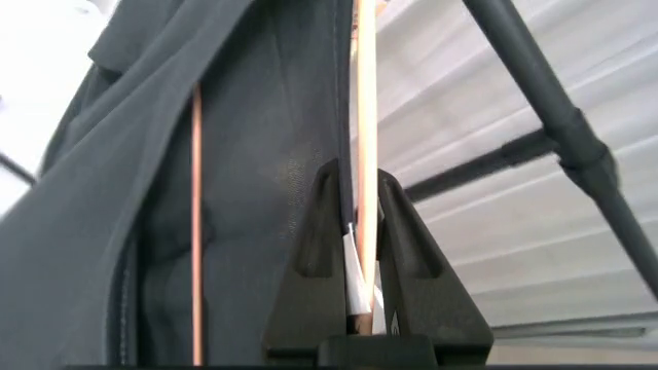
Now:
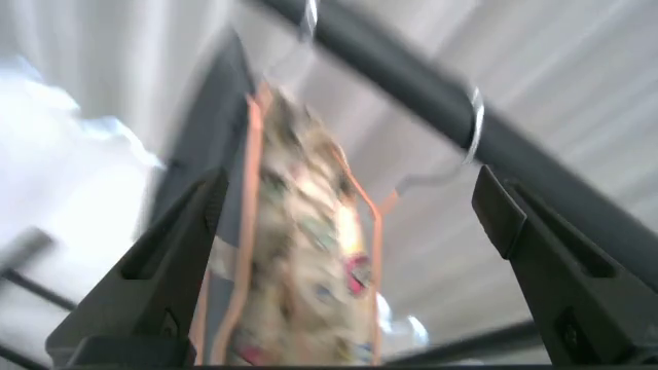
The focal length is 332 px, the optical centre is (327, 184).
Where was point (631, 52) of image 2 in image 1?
[583, 29]
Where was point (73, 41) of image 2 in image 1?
out of view
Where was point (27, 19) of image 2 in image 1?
out of view
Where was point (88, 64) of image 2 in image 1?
out of view
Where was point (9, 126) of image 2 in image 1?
out of view
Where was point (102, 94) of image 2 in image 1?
out of view
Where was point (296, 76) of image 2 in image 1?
out of view
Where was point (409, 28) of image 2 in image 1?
out of view
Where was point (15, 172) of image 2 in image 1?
out of view
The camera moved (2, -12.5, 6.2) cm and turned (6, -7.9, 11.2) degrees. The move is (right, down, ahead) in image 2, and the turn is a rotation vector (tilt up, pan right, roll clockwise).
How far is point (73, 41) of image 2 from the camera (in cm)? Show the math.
Match in image 1: out of view, so can't triangulate
Depth ≈ 102.0 cm
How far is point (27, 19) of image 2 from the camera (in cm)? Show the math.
Match in image 1: out of view, so can't triangulate
Depth ≈ 101.9 cm
